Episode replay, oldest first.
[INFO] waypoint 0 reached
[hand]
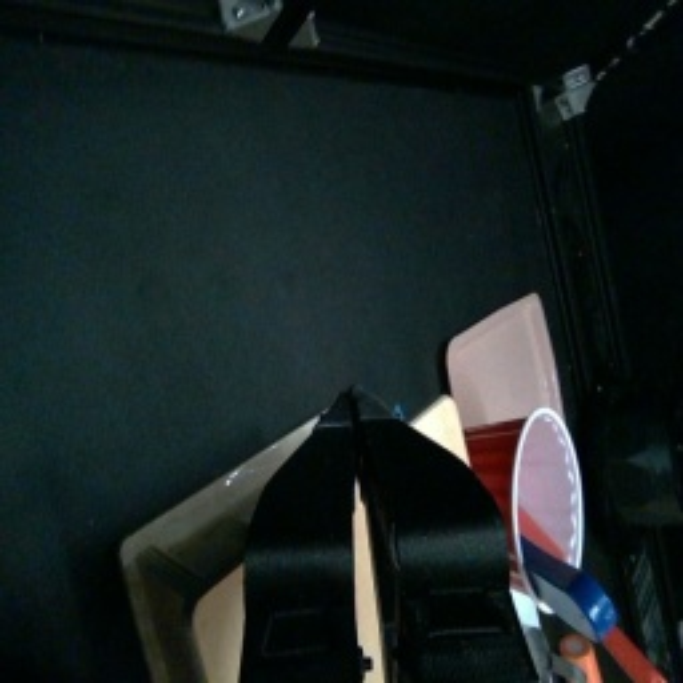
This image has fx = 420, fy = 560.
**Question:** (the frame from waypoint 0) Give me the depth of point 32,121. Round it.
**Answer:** 20 cm

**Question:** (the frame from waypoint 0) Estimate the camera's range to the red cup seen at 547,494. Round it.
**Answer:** 32 cm

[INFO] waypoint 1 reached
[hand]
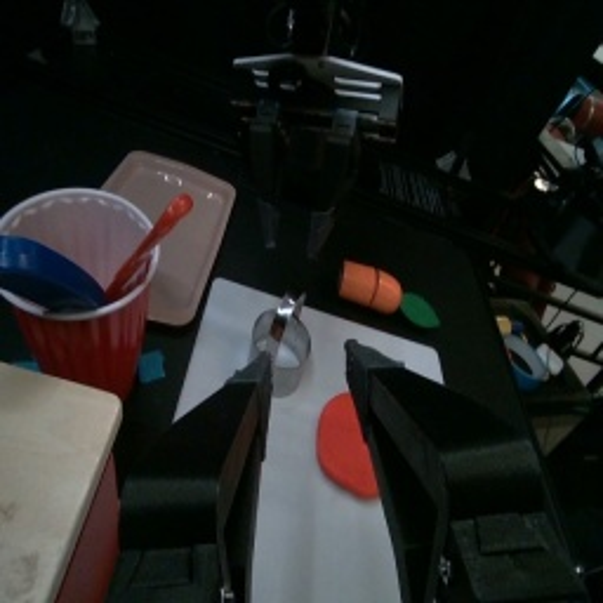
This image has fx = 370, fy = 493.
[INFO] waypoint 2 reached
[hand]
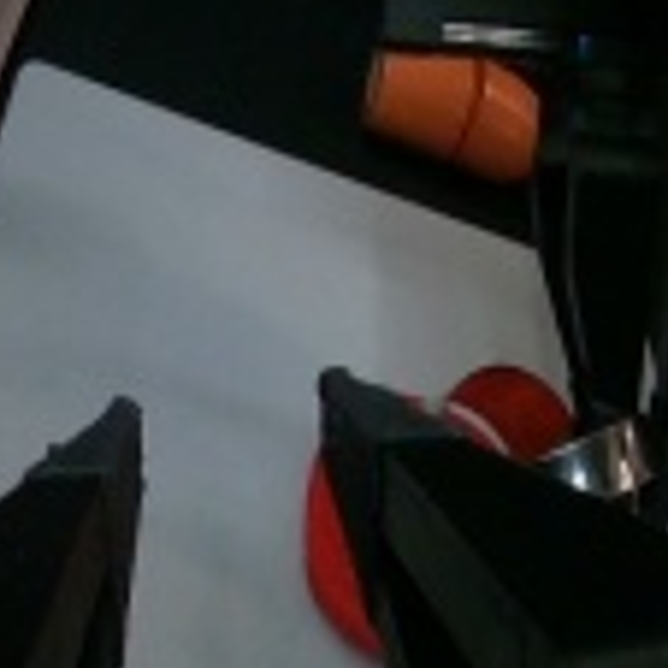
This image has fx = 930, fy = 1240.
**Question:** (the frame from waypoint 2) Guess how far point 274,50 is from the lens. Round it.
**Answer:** 42 cm

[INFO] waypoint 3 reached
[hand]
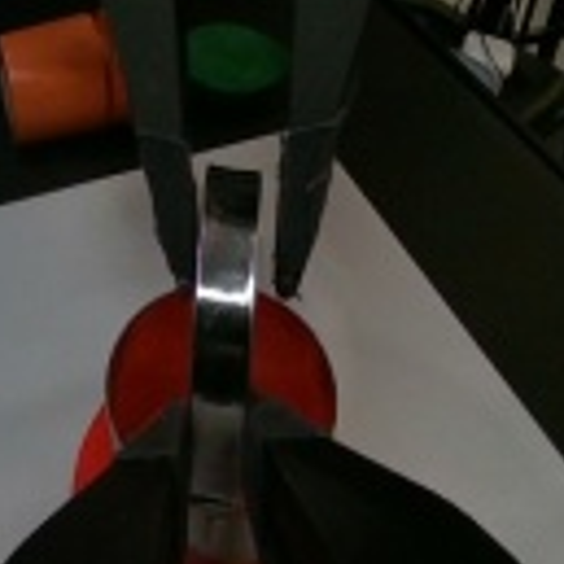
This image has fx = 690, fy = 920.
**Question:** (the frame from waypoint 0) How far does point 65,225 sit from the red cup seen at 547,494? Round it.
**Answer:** 35 cm

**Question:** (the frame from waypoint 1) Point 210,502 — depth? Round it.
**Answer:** 7 cm

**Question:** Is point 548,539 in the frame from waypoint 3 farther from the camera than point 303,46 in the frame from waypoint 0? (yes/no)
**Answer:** no

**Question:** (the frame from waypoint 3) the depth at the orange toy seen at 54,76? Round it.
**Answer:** 26 cm

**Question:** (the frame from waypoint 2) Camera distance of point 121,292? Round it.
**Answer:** 32 cm

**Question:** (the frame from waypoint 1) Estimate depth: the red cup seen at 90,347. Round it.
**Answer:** 24 cm

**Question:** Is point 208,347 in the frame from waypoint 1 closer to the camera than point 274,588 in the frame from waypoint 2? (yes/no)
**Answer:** no

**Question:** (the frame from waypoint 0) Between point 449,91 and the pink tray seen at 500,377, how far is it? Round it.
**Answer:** 25 cm

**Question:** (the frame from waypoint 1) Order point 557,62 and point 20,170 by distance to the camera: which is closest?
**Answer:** point 20,170

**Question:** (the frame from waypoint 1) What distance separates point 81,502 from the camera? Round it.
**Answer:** 16 cm

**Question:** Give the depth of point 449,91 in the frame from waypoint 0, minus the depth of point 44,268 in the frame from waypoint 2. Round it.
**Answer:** 16 cm

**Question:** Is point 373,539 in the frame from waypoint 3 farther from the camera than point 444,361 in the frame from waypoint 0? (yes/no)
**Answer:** no

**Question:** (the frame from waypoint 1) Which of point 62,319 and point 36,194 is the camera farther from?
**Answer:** point 36,194

